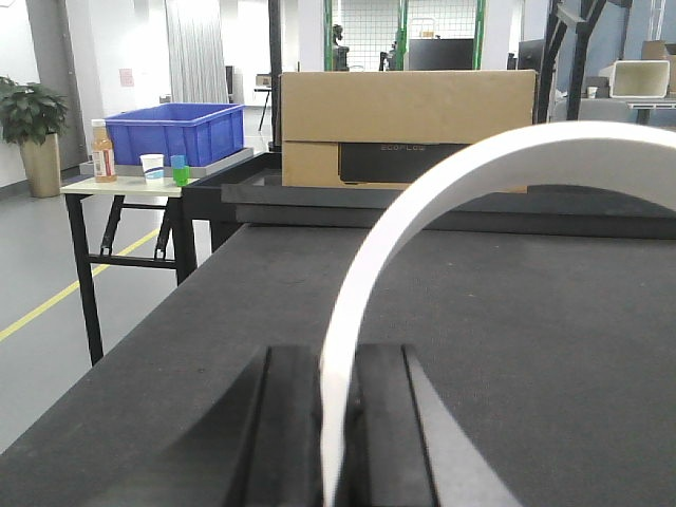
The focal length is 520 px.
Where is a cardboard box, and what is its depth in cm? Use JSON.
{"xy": [405, 113], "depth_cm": 93.5}
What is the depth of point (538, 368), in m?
0.545
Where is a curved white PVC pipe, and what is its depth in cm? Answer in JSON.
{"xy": [620, 157], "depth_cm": 13.8}
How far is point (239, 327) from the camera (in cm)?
62.8
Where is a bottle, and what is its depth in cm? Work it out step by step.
Pixel: (101, 147)
Edges: (98, 120), (106, 182)
Span in the image = sqrt((106 - 98)**2 + (182 - 120)**2) = 63 px
Real span ~ 18.0 cm
Depth = focal length * real span / span in the image = 520 * 18.0 / 63 = 148.6 cm
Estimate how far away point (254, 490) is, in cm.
6.9
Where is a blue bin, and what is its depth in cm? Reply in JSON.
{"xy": [205, 132], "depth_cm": 161.3}
